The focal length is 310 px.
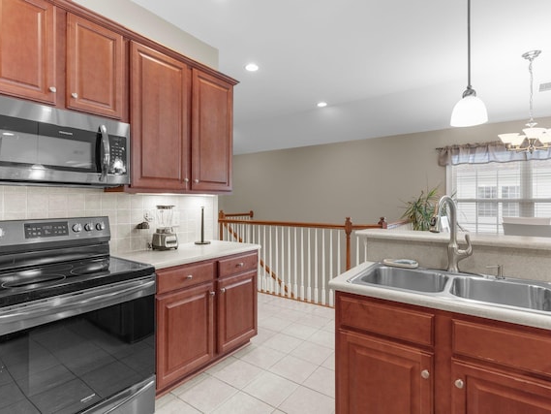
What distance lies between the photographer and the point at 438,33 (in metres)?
2.86

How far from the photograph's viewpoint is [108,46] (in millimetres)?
2007

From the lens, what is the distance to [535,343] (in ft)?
3.83

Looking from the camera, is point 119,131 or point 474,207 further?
point 474,207

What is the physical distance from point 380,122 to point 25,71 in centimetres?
477

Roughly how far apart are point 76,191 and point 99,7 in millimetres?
1368

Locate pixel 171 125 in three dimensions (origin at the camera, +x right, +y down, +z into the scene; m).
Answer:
(-0.80, -0.63, 2.38)

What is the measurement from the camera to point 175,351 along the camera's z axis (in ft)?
6.88

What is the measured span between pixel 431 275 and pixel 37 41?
2.59 m

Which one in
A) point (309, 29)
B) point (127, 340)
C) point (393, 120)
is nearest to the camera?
point (127, 340)

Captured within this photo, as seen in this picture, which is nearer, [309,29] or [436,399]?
[436,399]

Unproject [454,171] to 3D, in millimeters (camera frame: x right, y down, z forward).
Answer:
(2997, -600, 5173)

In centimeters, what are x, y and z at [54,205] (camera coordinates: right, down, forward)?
(-144, -1, 200)

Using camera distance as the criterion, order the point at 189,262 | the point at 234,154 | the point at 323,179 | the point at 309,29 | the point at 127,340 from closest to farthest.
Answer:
the point at 127,340 < the point at 189,262 < the point at 309,29 < the point at 323,179 < the point at 234,154

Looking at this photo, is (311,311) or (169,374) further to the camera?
(311,311)

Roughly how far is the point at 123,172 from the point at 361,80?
316cm

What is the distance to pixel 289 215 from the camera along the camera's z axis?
267 inches

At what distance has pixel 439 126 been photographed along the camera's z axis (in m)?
5.13

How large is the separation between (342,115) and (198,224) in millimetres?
3349

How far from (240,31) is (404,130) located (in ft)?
11.9

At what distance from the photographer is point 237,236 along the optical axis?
16.1 ft

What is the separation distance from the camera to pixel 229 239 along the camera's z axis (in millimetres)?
5291

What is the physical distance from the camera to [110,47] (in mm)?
2016
